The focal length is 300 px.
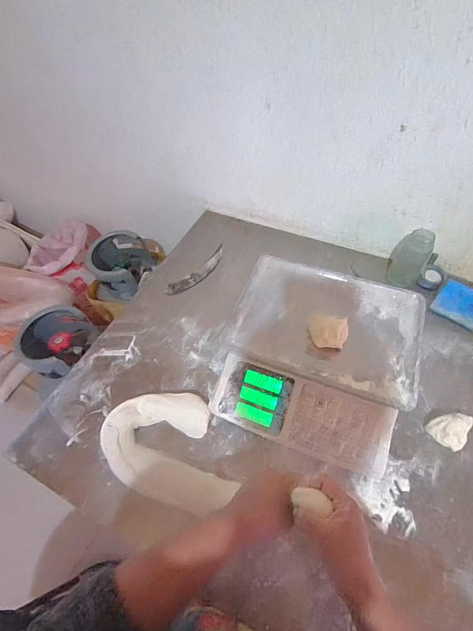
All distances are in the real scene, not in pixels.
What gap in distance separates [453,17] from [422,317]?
1.514 ft

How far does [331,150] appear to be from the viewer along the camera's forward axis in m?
0.67

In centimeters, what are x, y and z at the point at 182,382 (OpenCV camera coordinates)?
(-11.4, 14.1, 63.3)

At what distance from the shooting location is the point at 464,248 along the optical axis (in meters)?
0.70

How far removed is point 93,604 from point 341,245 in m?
0.84

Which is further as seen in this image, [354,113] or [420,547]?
[354,113]

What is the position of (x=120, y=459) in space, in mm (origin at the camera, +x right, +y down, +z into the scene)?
(-203, 252, 527)

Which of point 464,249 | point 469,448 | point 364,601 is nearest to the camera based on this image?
point 364,601

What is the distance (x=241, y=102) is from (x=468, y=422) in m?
0.79

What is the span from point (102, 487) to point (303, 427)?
367mm

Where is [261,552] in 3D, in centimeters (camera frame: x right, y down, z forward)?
(3.9, 37.0, 46.9)

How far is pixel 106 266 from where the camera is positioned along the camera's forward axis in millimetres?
1038

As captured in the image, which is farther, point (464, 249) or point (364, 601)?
point (464, 249)

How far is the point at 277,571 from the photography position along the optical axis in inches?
17.89

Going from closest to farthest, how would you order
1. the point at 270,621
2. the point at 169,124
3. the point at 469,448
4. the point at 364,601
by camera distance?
1. the point at 364,601
2. the point at 270,621
3. the point at 469,448
4. the point at 169,124

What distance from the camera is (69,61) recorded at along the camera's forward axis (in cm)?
86.1

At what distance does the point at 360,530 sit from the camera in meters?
0.33

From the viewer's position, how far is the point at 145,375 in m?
0.64

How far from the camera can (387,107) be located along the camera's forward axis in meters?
0.56

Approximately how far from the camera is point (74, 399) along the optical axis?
624mm

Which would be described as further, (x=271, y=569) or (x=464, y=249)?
(x=464, y=249)

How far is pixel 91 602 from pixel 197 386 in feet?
1.23

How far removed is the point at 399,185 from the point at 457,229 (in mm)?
165
